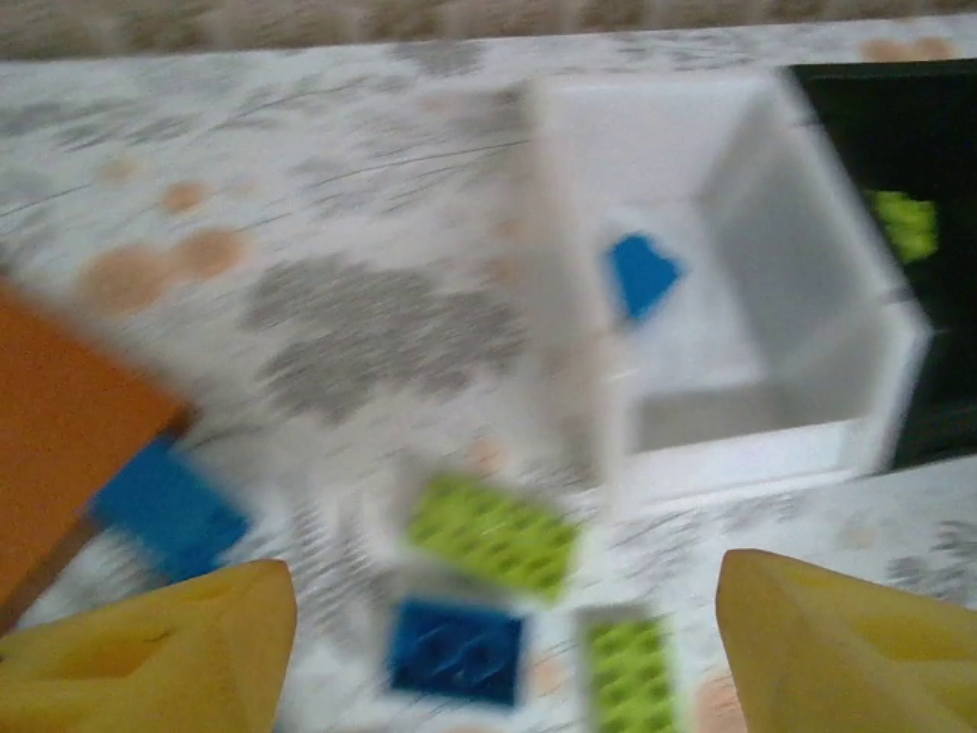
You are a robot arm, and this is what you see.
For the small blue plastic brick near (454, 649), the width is 3cm.
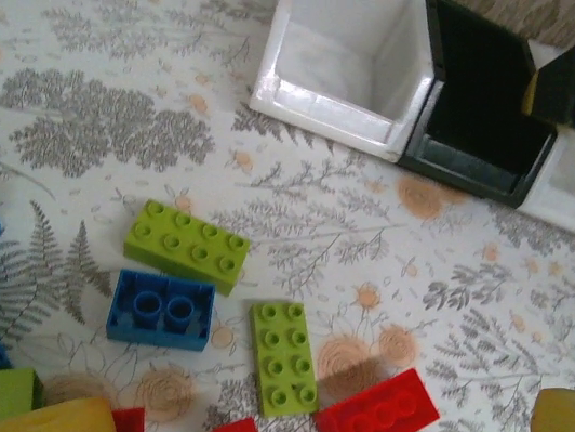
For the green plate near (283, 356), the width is 3cm.
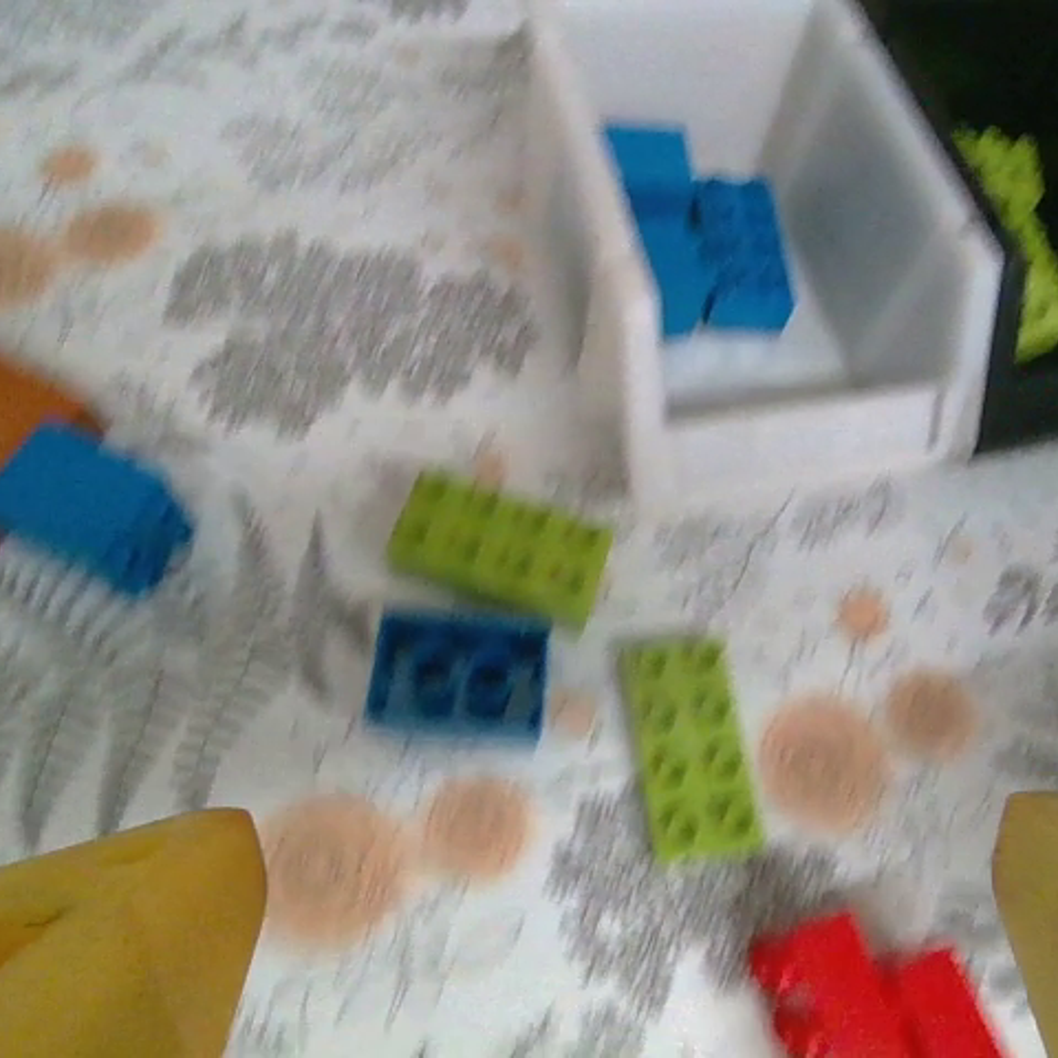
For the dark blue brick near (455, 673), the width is 3cm.
